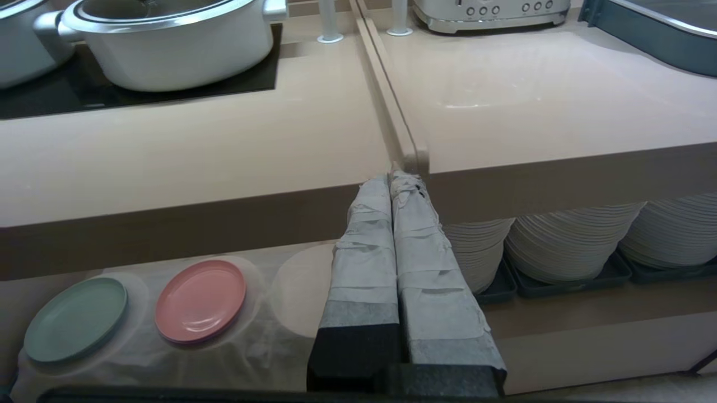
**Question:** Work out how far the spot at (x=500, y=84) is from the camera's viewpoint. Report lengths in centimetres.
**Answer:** 55.2 centimetres.

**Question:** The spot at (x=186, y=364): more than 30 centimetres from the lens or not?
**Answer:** Yes.

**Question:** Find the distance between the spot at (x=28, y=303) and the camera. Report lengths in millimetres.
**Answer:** 783 millimetres.

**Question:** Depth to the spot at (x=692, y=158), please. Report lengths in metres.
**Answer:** 0.426 metres.

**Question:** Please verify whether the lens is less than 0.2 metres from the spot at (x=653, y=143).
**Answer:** No.

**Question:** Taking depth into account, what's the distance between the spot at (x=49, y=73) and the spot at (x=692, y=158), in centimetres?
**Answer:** 106.6 centimetres.

